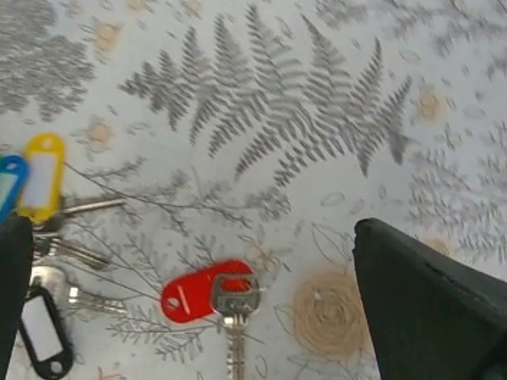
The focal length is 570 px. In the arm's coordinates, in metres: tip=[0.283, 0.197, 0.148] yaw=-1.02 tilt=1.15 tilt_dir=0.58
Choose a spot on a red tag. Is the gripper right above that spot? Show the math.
Red tag: pixel (189, 298)
Spot straight below the gripper: (215, 275)
Error right in the image ≈ -0.014 m
Error up in the image ≈ -0.011 m
Image right, in the arm's axes = (cos(yaw), sin(yaw)) = (cos(-1.02), sin(-1.02)) = (0.523, -0.852)
Image up, in the arm's axes = (-sin(yaw), cos(yaw)) = (0.852, 0.523)
Move = error right · image right + error up · image up = -0.014 · (0.523, -0.852) + (-0.011) · (0.852, 0.523) = (-0.017, 0.006) m
New position = tip + move = (0.283, 0.197) + (-0.017, 0.006) = (0.266, 0.203) m
Distance to move = √((-0.017)² + 0.006²) = 0.018 m
Lined up (within 0.02 m)? 0.018 < 0.02, so yes
